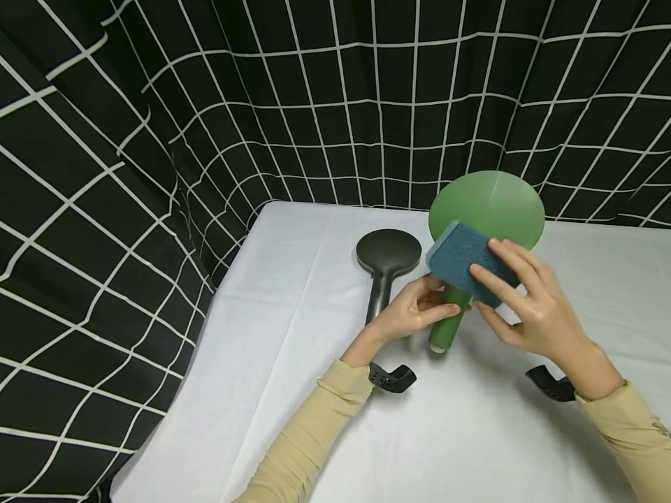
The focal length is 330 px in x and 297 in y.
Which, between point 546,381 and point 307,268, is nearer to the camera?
point 546,381

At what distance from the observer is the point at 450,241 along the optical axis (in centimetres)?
35.9

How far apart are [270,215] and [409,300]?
0.413m

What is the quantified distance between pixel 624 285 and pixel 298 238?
1.869ft

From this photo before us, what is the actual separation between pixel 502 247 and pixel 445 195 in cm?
10.1

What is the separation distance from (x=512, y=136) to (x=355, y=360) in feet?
1.393

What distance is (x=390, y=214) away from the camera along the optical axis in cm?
69.4

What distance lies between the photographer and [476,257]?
35.5 centimetres

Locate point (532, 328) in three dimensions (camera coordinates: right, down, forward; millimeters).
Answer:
(198, 85, 324)

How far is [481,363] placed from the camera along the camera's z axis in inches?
18.76

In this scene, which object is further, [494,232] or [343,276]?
[343,276]

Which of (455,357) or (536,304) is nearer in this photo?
(536,304)

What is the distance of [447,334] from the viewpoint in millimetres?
434

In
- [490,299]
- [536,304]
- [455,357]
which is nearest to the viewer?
[536,304]

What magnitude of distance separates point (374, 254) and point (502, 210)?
0.265 m

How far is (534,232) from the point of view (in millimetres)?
371

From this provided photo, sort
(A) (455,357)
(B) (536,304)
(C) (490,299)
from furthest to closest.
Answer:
(A) (455,357), (C) (490,299), (B) (536,304)

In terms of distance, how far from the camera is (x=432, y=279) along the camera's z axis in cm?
42.4

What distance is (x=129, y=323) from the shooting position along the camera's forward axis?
1.305 ft

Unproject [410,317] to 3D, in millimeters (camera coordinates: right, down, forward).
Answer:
(91, 88, 397)

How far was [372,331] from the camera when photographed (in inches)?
16.08

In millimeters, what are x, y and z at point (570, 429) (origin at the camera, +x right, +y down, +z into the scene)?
(299, 250, 408)

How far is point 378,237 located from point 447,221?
0.260 m
